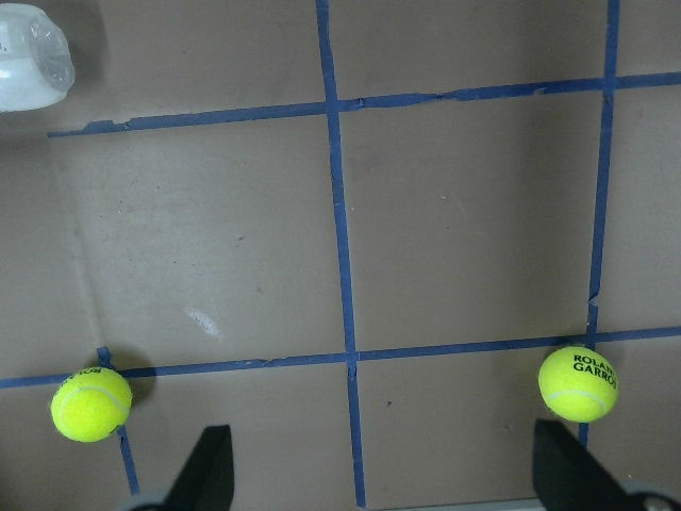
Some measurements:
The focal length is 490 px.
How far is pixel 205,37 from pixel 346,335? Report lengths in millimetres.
294mm
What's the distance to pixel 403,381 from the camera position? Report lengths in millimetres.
Around 496mm.
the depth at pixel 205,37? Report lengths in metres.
0.406m or so.
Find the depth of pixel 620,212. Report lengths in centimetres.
It's 45.0cm away.
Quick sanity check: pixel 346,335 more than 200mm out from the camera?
Yep.
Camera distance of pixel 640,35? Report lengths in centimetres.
It's about 40.8cm away.
